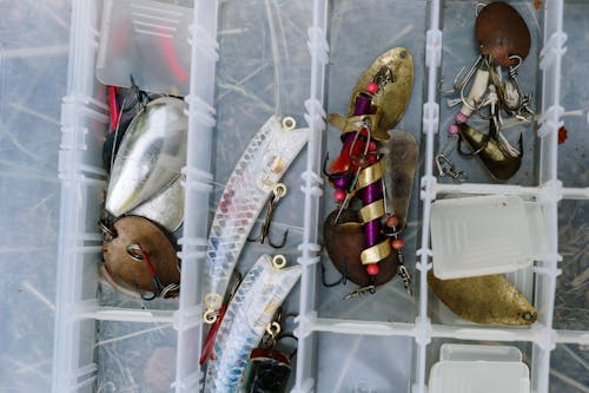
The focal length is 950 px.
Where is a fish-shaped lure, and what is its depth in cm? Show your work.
Location: (247, 201)
Endpoints: (205, 319), (285, 118)
Span in the image = sqrt((285 - 205)^2 + (319 - 118)^2) = 216 px
True span: about 8.9 cm
Depth = focal length * true span / span in the image = 950 * 8.9 / 216 = 39.1 cm
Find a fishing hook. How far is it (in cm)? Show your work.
Location: (270, 214)
Endpoints: (267, 242), (279, 183)
Span in the image = sqrt((279 - 267)^2 + (242 - 183)^2) = 60 px
True span: about 2.5 cm
Depth = focal length * true span / span in the image = 950 * 2.5 / 60 = 39.6 cm
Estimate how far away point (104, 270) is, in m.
0.396
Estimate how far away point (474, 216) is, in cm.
36.5
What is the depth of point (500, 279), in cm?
37.3
